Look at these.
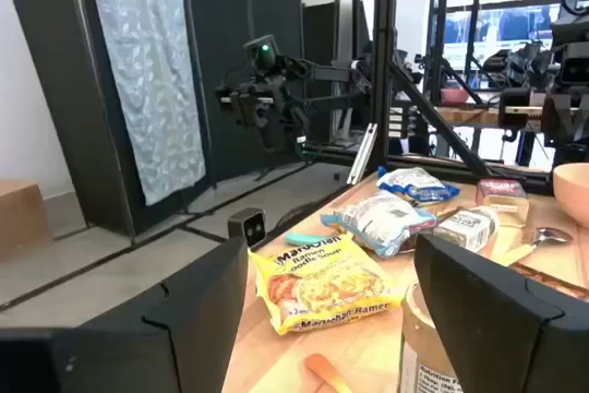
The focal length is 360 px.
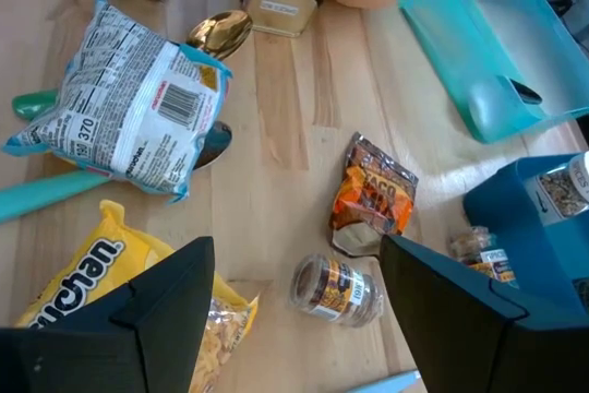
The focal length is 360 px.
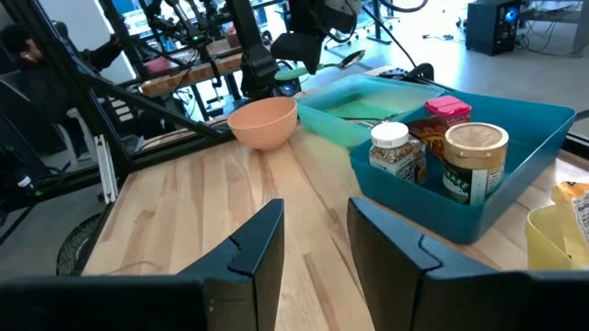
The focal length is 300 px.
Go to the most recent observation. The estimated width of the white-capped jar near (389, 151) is 5 centimeters.
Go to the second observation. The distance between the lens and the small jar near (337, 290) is 23 centimeters.
